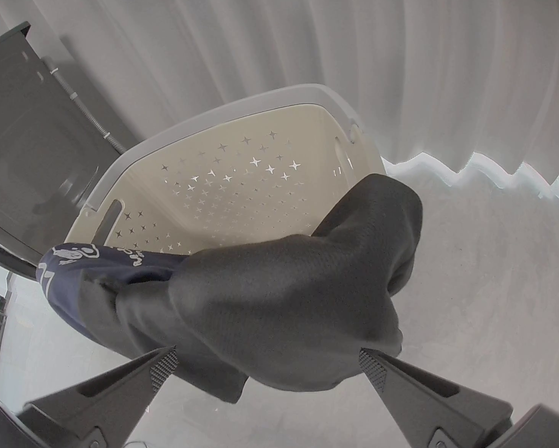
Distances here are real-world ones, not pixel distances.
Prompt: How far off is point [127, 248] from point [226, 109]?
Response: Approximately 11.1 inches

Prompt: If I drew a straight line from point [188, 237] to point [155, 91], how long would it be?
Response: Approximately 20.3 inches

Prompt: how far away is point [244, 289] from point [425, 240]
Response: Approximately 19.9 inches

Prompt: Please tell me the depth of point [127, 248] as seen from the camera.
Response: Approximately 11.4 inches

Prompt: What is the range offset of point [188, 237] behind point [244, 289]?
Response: Approximately 14.5 inches

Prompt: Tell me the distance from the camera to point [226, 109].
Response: Approximately 9.9 inches

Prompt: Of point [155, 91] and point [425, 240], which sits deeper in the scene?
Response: Point [155, 91]

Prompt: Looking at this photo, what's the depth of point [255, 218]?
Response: Approximately 17.2 inches

